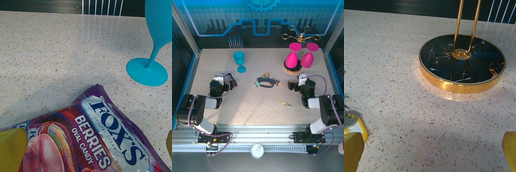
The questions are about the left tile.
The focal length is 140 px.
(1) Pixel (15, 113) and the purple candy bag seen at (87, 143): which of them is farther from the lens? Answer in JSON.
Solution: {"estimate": "pixel (15, 113)"}
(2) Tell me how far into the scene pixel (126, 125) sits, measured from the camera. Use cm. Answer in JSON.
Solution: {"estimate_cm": 15.4}
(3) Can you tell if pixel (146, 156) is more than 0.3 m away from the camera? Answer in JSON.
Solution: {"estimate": false}
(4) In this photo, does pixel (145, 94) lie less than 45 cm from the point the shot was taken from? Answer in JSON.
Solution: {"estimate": true}
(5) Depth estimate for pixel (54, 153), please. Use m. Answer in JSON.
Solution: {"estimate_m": 0.126}
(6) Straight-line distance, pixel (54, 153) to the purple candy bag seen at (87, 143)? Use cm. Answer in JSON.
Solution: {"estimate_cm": 3.1}
